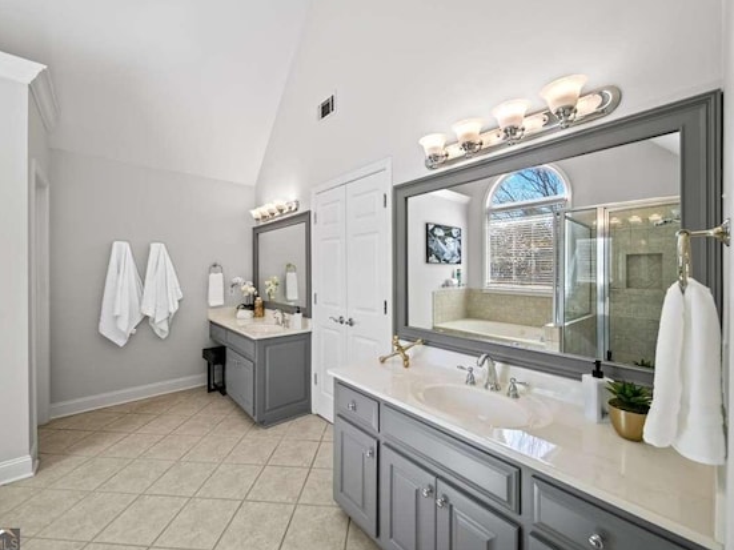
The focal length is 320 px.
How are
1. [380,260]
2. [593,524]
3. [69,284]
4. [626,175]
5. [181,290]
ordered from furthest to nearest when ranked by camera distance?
1. [181,290]
2. [69,284]
3. [380,260]
4. [626,175]
5. [593,524]

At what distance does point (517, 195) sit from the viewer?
164 centimetres

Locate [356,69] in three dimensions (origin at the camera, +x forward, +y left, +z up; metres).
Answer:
(2.52, 0.09, 1.61)

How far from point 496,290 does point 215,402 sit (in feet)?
10.2

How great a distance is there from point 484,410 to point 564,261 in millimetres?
790

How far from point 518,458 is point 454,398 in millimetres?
630

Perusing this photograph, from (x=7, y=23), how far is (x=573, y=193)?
3810 millimetres

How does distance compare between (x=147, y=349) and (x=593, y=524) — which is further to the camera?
(x=147, y=349)

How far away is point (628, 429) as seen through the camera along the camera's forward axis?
1.09 m

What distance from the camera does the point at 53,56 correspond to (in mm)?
2490

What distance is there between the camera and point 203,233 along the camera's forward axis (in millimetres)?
3906

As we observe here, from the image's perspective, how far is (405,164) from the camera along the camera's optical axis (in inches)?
86.4

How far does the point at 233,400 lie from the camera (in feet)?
11.0

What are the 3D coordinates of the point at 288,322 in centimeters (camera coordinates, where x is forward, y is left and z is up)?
(333, 82, -50)

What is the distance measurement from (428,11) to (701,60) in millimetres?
1426

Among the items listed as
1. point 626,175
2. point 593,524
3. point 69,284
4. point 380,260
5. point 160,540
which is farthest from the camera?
point 69,284

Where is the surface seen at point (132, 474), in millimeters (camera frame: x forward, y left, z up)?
(2173, 1594, -1356)

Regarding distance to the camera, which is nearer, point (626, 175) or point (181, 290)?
point (626, 175)

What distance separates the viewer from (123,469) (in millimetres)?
2234

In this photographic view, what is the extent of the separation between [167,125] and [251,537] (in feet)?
12.0

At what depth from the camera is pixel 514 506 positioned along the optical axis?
105cm

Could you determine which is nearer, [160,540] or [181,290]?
[160,540]

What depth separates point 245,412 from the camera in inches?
122
